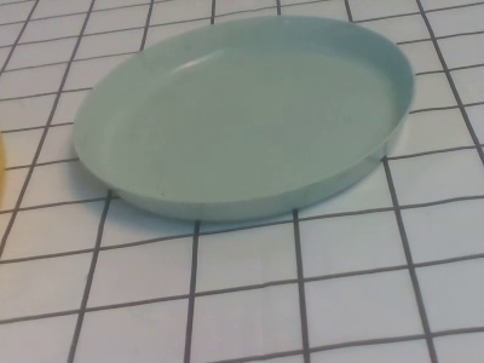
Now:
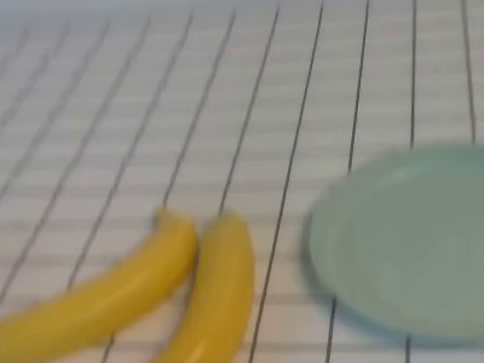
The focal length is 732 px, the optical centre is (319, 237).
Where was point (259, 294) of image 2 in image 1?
[12, 202]
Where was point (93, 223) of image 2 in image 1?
out of view
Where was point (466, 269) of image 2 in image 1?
[267, 144]
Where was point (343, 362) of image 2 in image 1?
[113, 260]
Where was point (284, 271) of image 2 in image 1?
[47, 176]
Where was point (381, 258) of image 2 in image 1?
[167, 146]
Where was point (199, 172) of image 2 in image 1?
out of view
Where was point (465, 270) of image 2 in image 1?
[266, 146]
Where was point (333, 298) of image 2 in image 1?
[107, 194]
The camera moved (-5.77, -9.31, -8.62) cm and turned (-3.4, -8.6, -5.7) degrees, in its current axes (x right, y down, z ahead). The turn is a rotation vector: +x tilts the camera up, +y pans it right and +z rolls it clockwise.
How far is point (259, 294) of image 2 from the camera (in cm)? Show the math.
In image 1: (12, 202)
Lens distortion: small
With the camera's turn undone = (12, 202) rotated by (3.4, 8.6, 5.7) degrees = (140, 137)
Parallax in y = 137 - 294 = -157 px
Pixels from centre = 137 - 237 = -100 px
Depth = (focal length · move down - pixels from centre · move ahead) / parallax = (732 · (-9.31) - (-100) · (-8.62)) / (-157) = (-6814.92 - 862) / (-157) = -7676.92 / (-157) = 48.9 cm
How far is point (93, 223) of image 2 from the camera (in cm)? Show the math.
In image 1: out of view, so can't triangulate
Depth ≈ 57.8 cm
